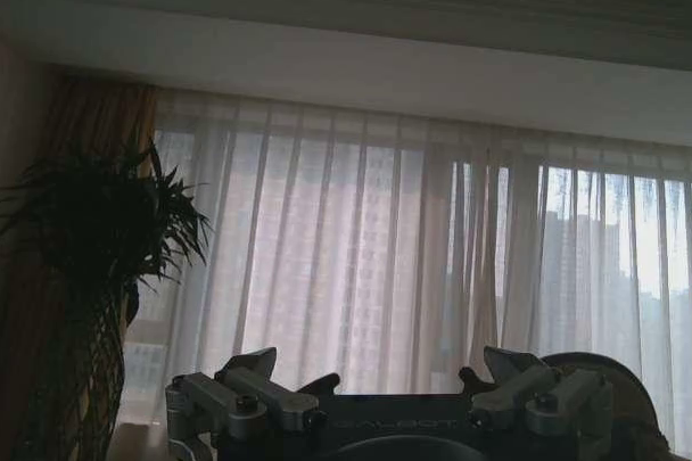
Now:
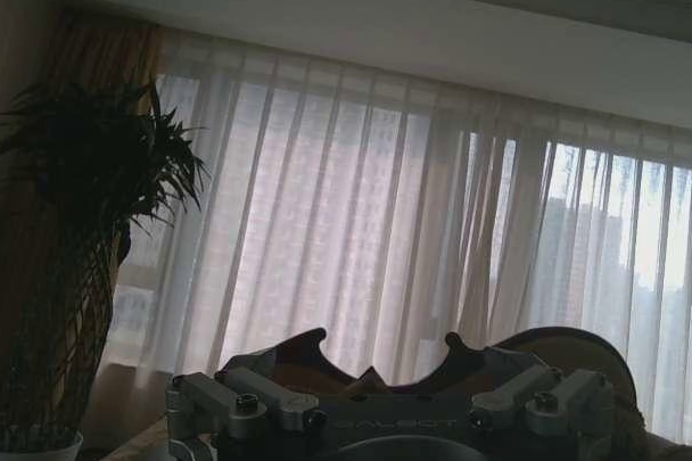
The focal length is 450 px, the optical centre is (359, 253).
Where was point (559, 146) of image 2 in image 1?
[551, 170]
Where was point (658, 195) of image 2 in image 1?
[653, 210]
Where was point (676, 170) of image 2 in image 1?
[667, 184]
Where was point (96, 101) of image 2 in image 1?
[99, 169]
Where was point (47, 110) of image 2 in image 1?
[52, 182]
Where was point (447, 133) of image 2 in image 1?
[441, 167]
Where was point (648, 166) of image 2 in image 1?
[640, 183]
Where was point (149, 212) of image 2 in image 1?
[157, 271]
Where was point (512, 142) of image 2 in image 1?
[505, 170]
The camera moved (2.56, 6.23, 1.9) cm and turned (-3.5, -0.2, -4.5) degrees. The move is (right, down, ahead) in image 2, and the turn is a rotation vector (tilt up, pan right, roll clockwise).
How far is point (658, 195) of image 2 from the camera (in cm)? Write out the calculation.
In image 1: (653, 210)
Lens distortion: small
Corrected for the turn = (653, 210) rotated by (3.5, 0.2, 4.5) degrees = (661, 206)
Shift in y = 206 - 195 = 11 px
Pixels from centre = 206 - 253 = -47 px
Depth = (focal length * move down - pixels from centre * move ahead) / shift = (450 * 6.23 - (-47) * 1.9) / 11 = (2803.5 - (-89.3)) / 11 = 2892.8 / 11 = 263.0 cm
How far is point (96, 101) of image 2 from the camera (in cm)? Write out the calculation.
In image 1: (99, 169)
Lens distortion: small
Corrected for the turn = (99, 169) rotated by (3.5, 0.2, 4.5) degrees = (106, 120)
Shift in y = 120 - 101 = 19 px
Pixels from centre = 120 - 253 = -133 px
Depth = (focal length * move down - pixels from centre * move ahead) / shift = (450 * 6.23 - (-133) * 1.9) / 19 = (2803.5 - (-252.7)) / 19 = 3056.2 / 19 = 160.9 cm
